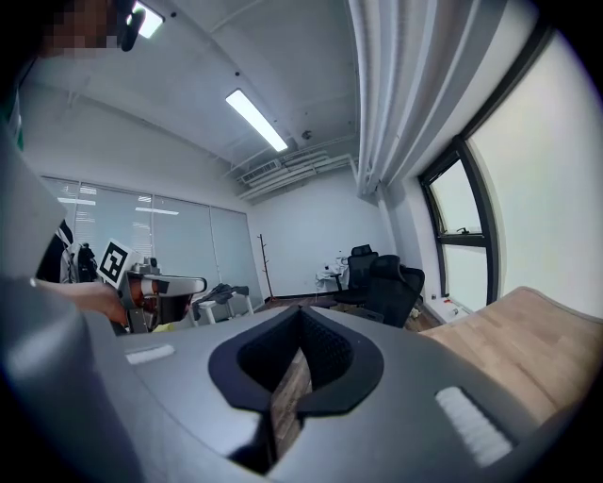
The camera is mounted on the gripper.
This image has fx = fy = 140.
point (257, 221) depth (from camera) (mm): 3533
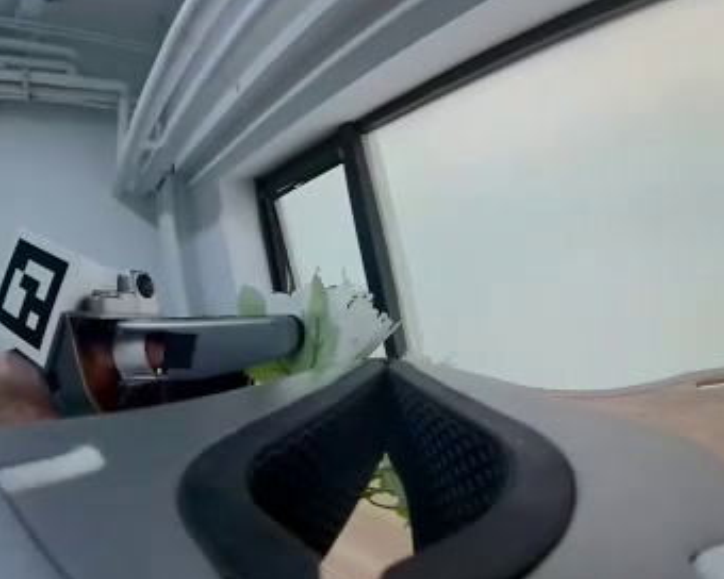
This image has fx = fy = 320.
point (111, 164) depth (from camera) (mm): 2208
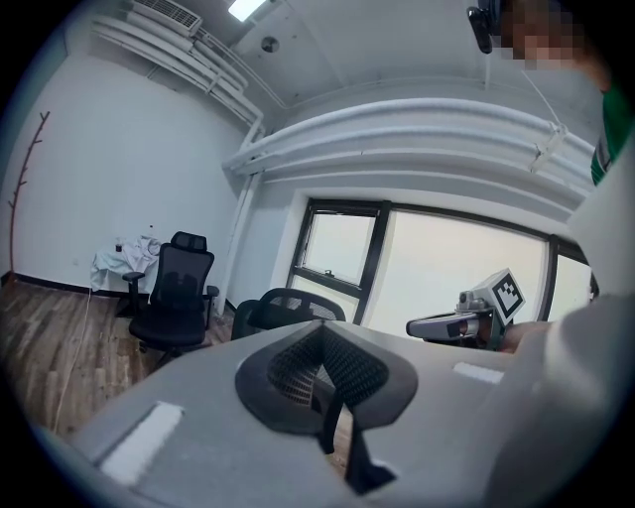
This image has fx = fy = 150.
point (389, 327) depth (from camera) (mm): 1183
